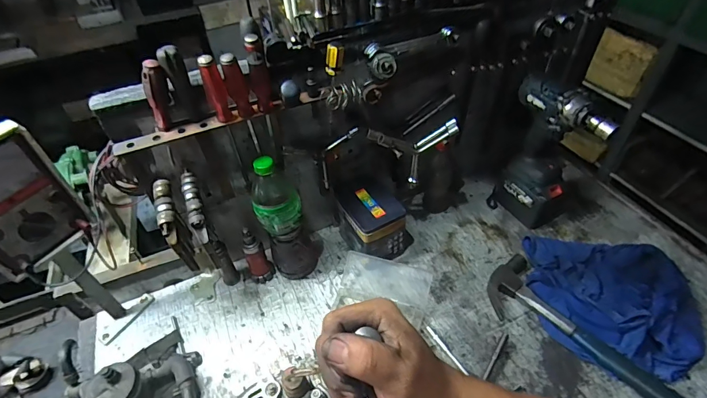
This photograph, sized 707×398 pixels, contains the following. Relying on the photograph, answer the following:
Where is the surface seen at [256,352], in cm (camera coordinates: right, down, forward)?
(-16.9, 26.7, 66.9)

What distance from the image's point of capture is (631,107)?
55.69 inches

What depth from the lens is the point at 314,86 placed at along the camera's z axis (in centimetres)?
56.4

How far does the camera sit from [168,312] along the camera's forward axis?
73.3 cm

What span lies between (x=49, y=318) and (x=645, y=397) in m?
1.074

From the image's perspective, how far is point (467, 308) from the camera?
70.4cm

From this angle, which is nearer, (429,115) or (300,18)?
(300,18)

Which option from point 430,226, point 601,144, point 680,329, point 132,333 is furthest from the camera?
point 601,144

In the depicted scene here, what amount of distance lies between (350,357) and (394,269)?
0.503 meters

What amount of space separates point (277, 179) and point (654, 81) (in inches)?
53.87

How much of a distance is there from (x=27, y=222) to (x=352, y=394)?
0.487 meters

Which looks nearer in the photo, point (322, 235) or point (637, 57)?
point (322, 235)

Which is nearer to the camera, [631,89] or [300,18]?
[300,18]

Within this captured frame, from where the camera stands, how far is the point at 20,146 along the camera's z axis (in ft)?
1.546

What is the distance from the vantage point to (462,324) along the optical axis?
68.1 cm

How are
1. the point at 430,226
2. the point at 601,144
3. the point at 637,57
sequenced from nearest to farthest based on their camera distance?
the point at 430,226
the point at 637,57
the point at 601,144

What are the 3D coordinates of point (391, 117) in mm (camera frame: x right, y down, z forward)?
(67, -145, 681)

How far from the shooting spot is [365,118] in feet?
2.206

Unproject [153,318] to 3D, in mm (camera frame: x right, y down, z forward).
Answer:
(-378, 226, 728)

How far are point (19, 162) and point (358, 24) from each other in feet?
1.570

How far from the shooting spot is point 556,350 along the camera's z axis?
2.098ft

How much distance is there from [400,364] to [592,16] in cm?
70.5

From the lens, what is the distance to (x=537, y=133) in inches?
27.86
